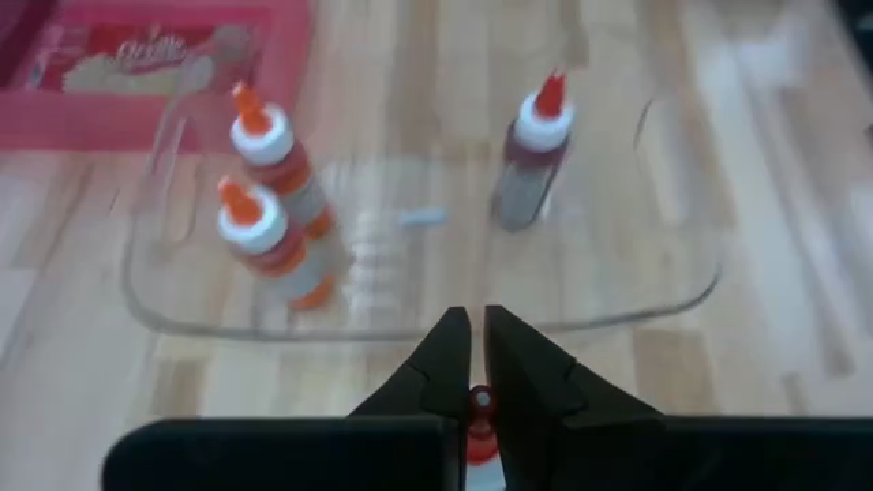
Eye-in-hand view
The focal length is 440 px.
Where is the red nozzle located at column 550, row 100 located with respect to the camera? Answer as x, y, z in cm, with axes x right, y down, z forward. [5.6, -7.5, 22.0]
